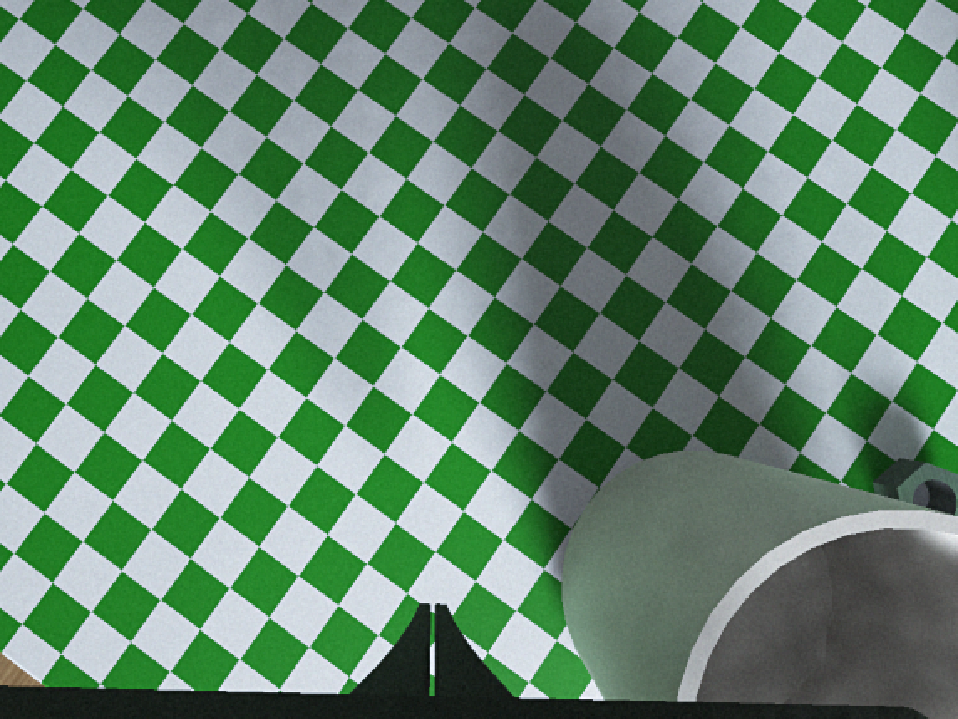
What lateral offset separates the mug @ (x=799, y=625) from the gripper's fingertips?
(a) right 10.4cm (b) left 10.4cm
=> (a) right 10.4cm
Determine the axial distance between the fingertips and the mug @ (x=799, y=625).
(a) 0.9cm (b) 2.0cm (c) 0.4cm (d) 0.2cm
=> (b) 2.0cm
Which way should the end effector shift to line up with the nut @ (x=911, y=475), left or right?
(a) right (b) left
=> (a) right
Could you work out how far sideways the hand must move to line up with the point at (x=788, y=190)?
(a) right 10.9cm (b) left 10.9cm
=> (a) right 10.9cm
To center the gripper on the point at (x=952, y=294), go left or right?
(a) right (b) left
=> (a) right
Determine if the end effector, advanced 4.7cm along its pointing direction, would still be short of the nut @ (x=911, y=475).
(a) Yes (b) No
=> (b) No
